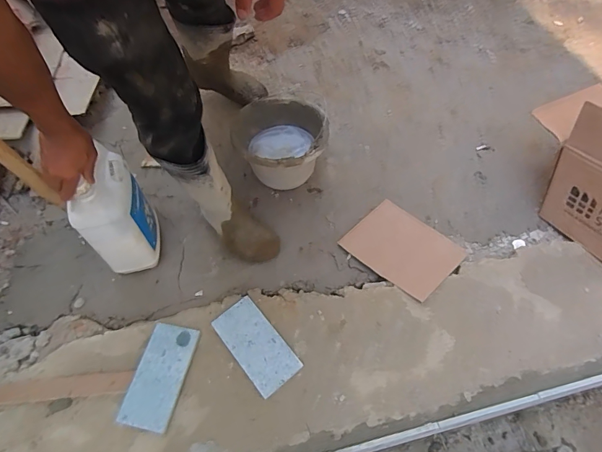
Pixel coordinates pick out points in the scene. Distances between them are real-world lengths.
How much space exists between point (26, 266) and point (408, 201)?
1.01 metres

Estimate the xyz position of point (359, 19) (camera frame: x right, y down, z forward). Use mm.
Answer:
(227, -800, 1496)

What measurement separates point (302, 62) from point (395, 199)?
2.151 ft

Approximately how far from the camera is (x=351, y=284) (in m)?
0.91

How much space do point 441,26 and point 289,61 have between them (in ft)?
1.95

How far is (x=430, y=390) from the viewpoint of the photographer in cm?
76.3

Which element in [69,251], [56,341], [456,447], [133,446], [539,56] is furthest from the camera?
[456,447]

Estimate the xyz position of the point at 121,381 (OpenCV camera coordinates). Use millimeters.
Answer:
(-368, 316, 791)

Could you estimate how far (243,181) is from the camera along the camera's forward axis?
1108 millimetres

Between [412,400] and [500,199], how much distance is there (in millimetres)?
580

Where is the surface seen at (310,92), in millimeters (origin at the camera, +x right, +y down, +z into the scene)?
(32, -451, 1300)

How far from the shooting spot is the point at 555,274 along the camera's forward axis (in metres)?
0.88

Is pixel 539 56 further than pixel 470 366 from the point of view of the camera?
Yes

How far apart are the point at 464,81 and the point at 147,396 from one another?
49.87 inches

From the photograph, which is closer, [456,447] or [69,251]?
[69,251]

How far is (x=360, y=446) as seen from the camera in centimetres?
71.8

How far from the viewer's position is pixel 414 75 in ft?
4.36

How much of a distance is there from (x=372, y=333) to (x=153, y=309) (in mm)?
502

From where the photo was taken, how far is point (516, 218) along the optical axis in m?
0.99

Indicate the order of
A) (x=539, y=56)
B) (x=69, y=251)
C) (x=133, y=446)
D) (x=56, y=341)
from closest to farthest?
(x=133, y=446)
(x=56, y=341)
(x=69, y=251)
(x=539, y=56)

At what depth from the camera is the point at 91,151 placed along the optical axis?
0.66 meters

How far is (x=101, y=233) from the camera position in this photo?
79.2 centimetres

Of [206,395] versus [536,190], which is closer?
[206,395]
